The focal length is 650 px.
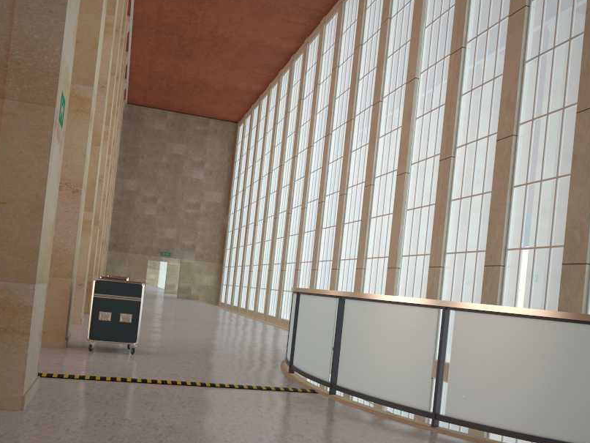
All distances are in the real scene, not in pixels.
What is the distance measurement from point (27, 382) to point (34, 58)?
3.79m

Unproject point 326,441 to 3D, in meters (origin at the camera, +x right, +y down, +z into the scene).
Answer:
(0.36, 2.52, 7.26)

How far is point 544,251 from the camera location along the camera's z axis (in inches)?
613

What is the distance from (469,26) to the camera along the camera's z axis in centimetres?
2101

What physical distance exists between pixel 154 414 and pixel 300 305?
547 cm

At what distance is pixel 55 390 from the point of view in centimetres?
874

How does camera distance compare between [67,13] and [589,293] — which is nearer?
[67,13]

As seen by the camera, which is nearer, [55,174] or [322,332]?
[55,174]

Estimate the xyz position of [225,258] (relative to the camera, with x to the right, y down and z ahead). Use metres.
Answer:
(-6.59, 3.56, 61.51)

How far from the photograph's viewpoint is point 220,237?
6245 cm

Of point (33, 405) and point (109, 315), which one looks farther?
point (109, 315)

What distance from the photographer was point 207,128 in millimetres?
62979

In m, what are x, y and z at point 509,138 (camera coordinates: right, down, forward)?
(5.78, -2.23, 17.57)

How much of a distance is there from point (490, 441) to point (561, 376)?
48.5 inches

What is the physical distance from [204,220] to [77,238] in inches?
1899

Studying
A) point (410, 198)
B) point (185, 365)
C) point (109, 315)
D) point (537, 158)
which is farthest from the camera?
point (410, 198)

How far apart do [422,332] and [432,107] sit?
49.4ft

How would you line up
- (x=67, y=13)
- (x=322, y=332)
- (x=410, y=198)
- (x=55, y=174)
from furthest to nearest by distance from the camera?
(x=410, y=198), (x=322, y=332), (x=55, y=174), (x=67, y=13)

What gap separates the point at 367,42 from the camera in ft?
99.4

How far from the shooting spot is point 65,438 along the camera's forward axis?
20.6 ft

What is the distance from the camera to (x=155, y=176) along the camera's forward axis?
61278mm

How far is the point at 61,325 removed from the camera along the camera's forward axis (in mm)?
13718

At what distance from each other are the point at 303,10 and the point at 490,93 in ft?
67.2
